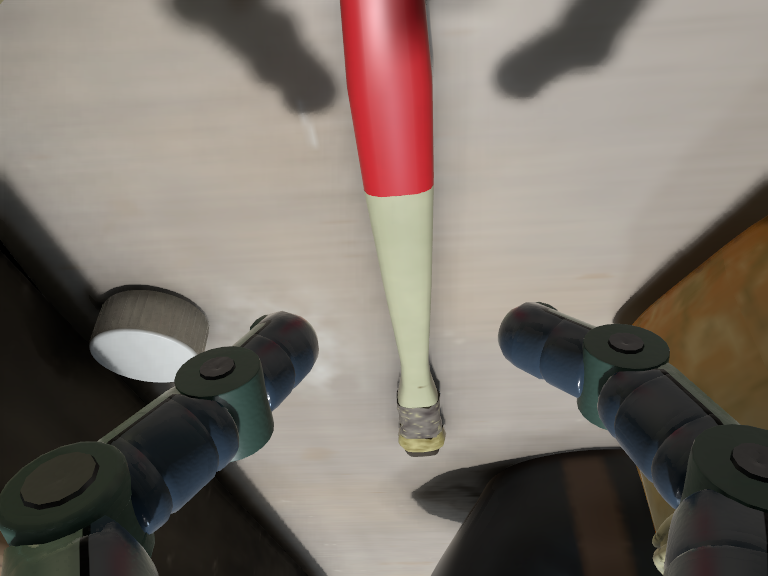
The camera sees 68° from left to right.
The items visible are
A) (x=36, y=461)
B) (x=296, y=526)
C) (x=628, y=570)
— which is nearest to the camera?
(x=36, y=461)

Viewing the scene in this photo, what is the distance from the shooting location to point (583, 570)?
237mm

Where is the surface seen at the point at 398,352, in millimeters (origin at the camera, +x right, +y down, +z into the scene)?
(4, 20, 177)

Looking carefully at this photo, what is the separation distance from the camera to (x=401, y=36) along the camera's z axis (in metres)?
0.093

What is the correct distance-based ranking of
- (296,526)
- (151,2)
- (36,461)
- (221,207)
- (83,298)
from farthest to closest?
(296,526) > (83,298) > (221,207) > (151,2) > (36,461)

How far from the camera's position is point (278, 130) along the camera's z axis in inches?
4.69

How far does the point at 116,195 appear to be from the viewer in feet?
0.441

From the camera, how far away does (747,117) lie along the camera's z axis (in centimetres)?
11.6

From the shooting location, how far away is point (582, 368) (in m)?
0.077

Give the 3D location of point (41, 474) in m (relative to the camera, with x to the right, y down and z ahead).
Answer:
(-0.036, 0.020, 0.060)

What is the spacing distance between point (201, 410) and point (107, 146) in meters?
0.078

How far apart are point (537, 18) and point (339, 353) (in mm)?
123

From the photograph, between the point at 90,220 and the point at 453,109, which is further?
the point at 90,220

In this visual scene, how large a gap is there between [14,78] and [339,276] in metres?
0.085

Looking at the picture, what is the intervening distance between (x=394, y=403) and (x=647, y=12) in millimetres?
161

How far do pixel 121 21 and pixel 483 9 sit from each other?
63 millimetres

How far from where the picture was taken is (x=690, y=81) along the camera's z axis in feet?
0.359

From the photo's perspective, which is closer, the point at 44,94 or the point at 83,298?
the point at 44,94

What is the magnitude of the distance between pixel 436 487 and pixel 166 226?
0.219m

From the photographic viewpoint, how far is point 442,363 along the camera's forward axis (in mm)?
198

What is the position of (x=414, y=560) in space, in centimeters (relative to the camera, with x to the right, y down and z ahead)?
(2.4, 21.4, 45.1)

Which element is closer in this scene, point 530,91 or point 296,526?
point 530,91

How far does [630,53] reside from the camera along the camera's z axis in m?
0.105
